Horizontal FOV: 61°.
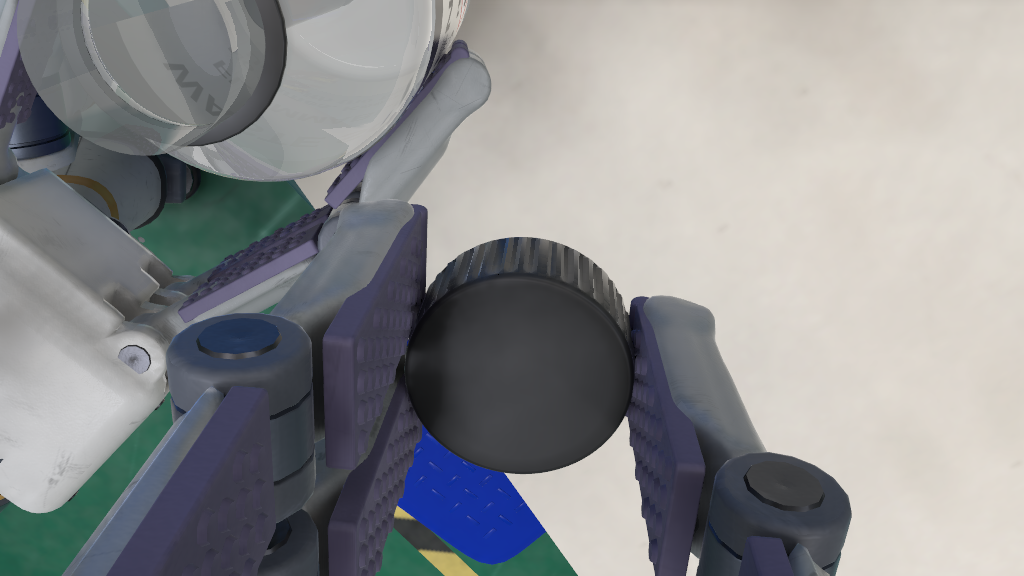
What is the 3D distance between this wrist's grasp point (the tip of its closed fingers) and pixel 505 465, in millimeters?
16

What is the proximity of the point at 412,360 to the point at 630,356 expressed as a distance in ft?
0.109

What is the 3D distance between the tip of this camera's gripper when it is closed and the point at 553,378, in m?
0.005

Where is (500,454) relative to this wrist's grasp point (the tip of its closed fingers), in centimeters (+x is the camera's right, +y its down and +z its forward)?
(-0.3, 1.1, 0.8)

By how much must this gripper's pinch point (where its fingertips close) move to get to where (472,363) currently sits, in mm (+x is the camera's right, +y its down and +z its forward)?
(-7, -4, 1)

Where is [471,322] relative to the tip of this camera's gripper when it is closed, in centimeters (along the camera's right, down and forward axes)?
(-0.7, -1.0, -0.2)

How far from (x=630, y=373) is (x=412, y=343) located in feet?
0.110

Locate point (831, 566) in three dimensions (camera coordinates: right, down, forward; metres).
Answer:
(0.035, 0.030, 0.094)

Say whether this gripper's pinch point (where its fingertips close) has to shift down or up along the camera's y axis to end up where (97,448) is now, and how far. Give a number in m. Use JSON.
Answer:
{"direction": "down", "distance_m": 0.025}

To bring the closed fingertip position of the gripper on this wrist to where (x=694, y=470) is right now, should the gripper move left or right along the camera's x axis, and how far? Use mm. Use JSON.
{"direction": "right", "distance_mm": 20}

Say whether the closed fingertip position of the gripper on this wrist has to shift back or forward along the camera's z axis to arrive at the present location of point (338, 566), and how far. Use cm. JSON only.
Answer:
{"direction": "back", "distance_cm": 2.2}

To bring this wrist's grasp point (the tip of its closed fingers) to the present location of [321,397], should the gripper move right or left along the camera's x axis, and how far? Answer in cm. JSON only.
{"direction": "left", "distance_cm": 2.5}

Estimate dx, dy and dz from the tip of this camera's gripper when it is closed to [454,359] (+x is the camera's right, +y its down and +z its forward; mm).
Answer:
(-10, -4, 1)

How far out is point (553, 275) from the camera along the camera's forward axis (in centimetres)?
12.8

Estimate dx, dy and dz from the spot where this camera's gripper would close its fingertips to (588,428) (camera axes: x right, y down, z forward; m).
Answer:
(0.011, 0.007, 0.004)

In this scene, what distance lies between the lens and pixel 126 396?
0.211 meters

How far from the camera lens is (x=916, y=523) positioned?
375 mm

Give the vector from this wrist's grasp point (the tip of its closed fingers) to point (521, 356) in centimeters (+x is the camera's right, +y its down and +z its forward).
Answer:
(0.0, -0.5, 0.0)

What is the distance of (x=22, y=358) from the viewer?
206 mm

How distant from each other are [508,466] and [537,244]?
36 mm
